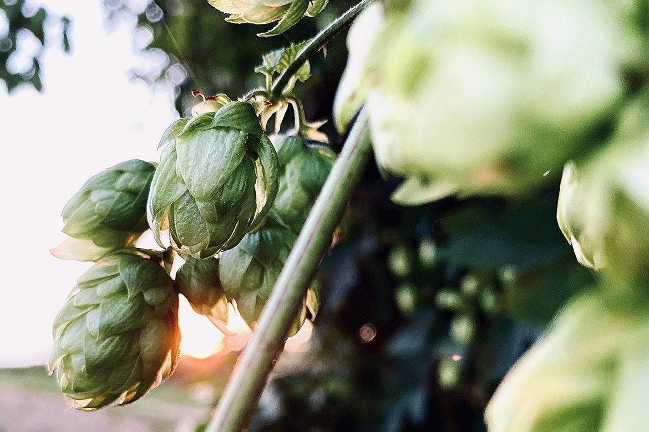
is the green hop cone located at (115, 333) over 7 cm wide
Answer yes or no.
no
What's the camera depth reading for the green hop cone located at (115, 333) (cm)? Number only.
20.7
